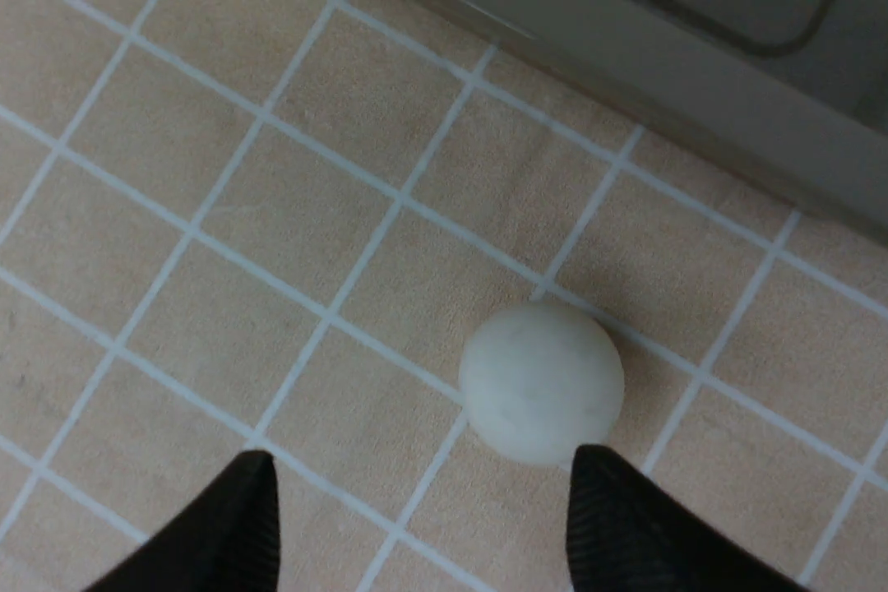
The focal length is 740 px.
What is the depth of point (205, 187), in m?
0.22
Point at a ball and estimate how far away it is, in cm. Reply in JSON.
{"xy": [541, 371], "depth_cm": 16.8}
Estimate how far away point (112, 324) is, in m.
0.21
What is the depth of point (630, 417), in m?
0.20
